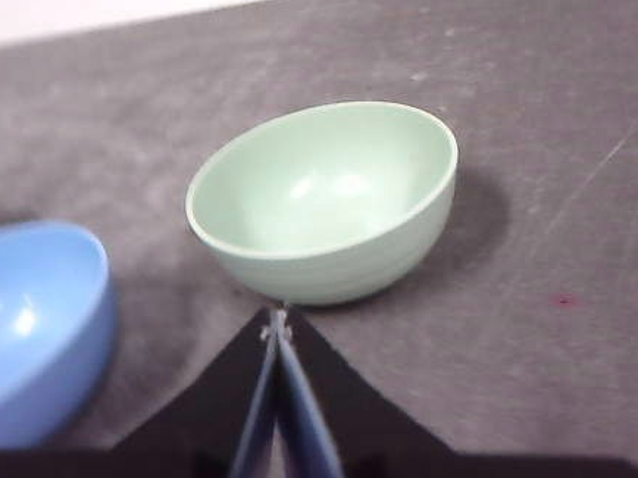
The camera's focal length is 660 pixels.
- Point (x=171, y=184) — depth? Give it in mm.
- 471 millimeters
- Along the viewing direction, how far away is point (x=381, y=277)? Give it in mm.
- 291 millimeters
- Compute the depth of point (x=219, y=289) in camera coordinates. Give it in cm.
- 36.5 centimeters
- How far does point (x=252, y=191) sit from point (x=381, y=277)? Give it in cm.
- 11.6 centimeters
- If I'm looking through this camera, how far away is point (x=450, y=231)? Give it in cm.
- 35.6 centimeters
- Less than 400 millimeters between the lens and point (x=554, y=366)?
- yes
